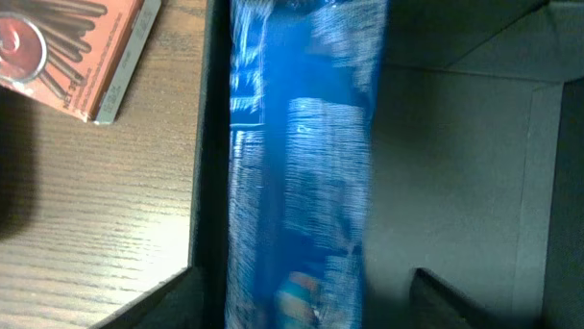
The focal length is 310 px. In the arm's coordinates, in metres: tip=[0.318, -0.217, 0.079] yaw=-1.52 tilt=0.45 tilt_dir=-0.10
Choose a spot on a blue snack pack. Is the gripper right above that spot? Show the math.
Blue snack pack: at (301, 173)
Spot straight below the gripper: (290, 230)
Offset right in the image ≈ -0.001 m
Offset up in the image ≈ 0.034 m
Image right, in the arm's axes = (cos(yaw), sin(yaw)) = (cos(-1.52), sin(-1.52)) = (0.051, -0.999)
Image up, in the arm's axes = (-sin(yaw), cos(yaw)) = (0.999, 0.051)
Move = offset right × image right + offset up × image up = -0.001 × (0.051, -0.999) + 0.034 × (0.999, 0.051) = (0.034, 0.003) m
Target = tip + move = (0.318, -0.217) + (0.034, 0.003) = (0.352, -0.214) m
Distance to move = √(0.034² + 0.003²) = 0.034 m
Lined up (within 0.02 m)? 0.034 ≥ 0.02, so no
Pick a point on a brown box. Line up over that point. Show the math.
Brown box: at (75, 48)
Spot straight below the gripper: (290, 230)
Offset right in the image ≈ -0.105 m
Offset up in the image ≈ 0.092 m
Image right, in the arm's axes = (cos(yaw), sin(yaw)) = (cos(-1.52), sin(-1.52)) = (0.051, -0.999)
Image up, in the arm's axes = (-sin(yaw), cos(yaw)) = (0.999, 0.051)
Move = offset right × image right + offset up × image up = -0.105 × (0.051, -0.999) + 0.092 × (0.999, 0.051) = (0.087, 0.110) m
Target = tip + move = (0.318, -0.217) + (0.087, 0.110) = (0.405, -0.107) m
Distance to move = √(0.087² + 0.110²) = 0.140 m
Lined up already (within 0.02 m)? 0.140 ≥ 0.02, so no
